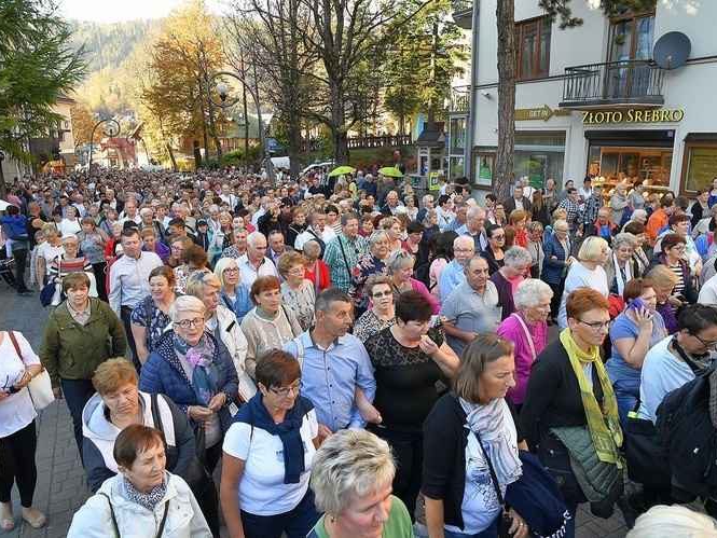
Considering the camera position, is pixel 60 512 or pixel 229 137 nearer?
pixel 60 512

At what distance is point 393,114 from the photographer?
44772 millimetres

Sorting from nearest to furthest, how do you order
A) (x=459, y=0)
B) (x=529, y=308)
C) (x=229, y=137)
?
(x=529, y=308), (x=459, y=0), (x=229, y=137)

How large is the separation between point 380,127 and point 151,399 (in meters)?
54.8

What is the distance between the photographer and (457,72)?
3581 centimetres

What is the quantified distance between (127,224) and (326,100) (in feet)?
55.5

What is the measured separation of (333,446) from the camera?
7.36 ft

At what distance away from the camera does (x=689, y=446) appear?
287 centimetres

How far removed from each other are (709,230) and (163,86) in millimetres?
40278

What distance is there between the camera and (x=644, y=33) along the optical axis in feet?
53.1

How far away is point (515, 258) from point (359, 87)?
22398mm

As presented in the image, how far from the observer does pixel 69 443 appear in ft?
18.5

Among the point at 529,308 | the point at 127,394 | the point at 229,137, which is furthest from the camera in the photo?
the point at 229,137

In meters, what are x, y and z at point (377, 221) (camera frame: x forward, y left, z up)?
(8.47, -0.31, 0.75)

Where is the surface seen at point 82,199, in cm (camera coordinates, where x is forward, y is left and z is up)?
(1534, 781, 195)

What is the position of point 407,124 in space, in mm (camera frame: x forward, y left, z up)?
(54617, -4942, 14701)

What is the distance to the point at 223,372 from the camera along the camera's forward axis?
12.5 ft

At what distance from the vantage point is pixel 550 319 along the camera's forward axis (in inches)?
336

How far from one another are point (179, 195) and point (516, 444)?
13679 millimetres

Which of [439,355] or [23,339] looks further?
[23,339]

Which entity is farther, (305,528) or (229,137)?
(229,137)

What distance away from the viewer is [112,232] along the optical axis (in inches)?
389

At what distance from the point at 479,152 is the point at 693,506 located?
20.0m
